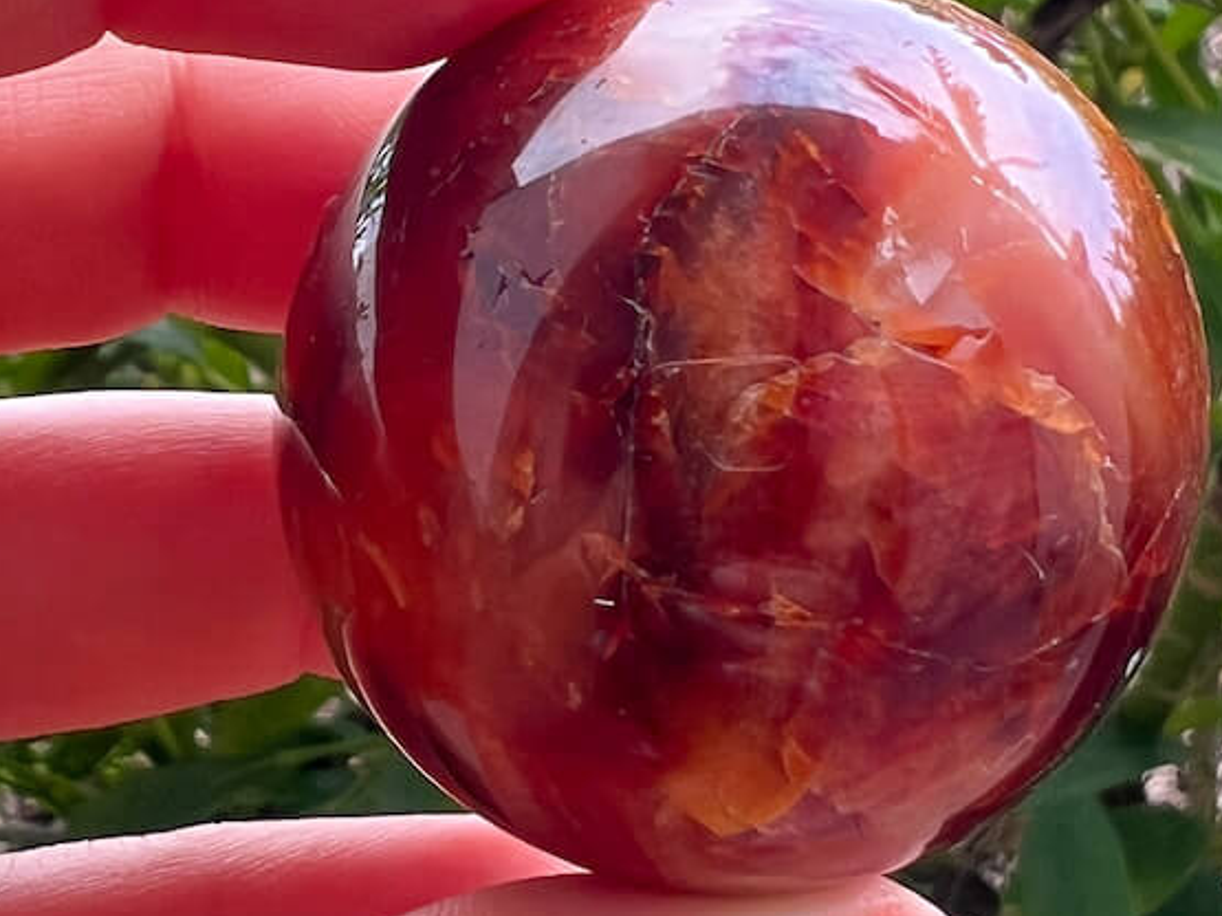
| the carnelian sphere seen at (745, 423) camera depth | 14.6 centimetres |
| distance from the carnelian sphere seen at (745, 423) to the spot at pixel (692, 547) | 0.7 centimetres |
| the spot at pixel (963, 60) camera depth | 15.5 centimetres |
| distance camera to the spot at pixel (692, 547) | 14.6 centimetres |
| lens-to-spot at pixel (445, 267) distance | 15.1 centimetres |
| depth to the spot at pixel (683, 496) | 14.6 centimetres |
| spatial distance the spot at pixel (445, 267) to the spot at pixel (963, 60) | 3.0 centimetres |
